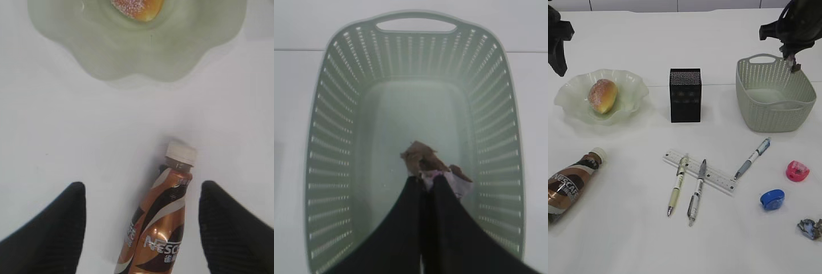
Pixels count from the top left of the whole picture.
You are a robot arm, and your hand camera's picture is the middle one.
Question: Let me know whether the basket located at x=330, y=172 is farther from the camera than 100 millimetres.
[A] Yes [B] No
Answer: A

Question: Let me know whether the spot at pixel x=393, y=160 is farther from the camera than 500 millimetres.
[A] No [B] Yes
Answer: A

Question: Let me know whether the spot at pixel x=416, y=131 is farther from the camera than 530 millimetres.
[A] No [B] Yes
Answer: A

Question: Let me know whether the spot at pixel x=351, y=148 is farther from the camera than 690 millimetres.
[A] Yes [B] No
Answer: B

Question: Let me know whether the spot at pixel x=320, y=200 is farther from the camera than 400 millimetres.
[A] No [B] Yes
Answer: A

